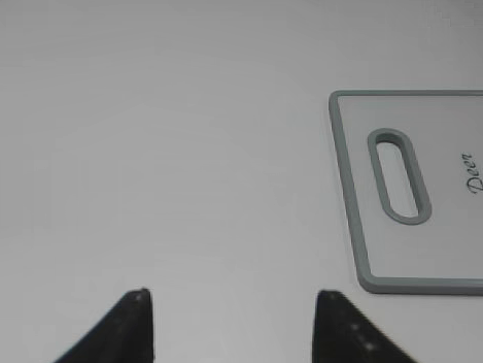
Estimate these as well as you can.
How far does the board near [350, 189] sit to either side of the jaws? In centimeters, please.
Answer: 10.5 cm to the right, roughly.
how far ahead along the gripper direction is the board near [350, 189]
In centimeters, please.
Answer: 30.8 cm ahead.
